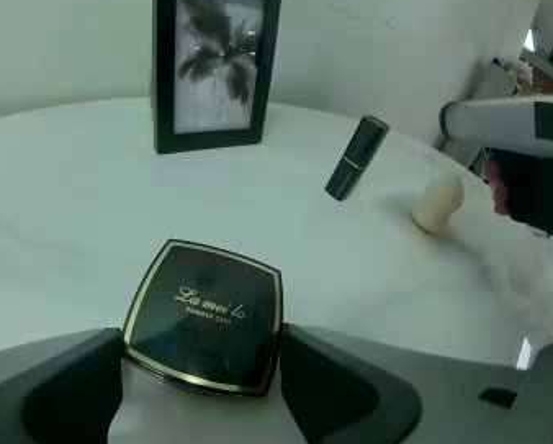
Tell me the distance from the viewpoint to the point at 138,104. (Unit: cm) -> About 25.2 cm.
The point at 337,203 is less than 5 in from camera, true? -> No
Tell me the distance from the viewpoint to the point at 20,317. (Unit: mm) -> Roughly 75 mm.
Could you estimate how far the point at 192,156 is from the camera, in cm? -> That's 20.7 cm.
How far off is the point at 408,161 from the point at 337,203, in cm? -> Around 21.6 cm.
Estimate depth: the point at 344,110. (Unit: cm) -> Depth: 52.6 cm.
